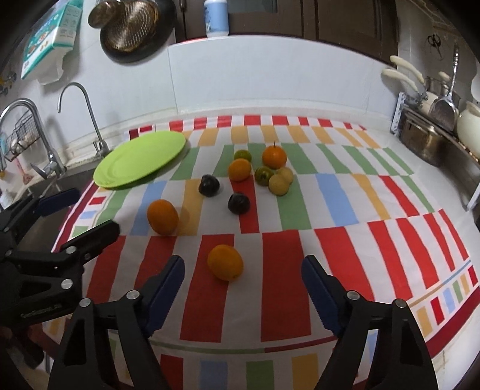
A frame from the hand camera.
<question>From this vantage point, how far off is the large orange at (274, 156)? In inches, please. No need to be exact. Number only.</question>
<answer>11</answer>
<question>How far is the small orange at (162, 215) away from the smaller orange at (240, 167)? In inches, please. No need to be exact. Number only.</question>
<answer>5</answer>
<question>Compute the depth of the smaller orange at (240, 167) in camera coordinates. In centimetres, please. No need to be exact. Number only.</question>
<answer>26</answer>
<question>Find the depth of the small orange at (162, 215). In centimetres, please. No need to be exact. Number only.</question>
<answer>19</answer>
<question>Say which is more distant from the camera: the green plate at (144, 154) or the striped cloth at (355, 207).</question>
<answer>green plate</answer>
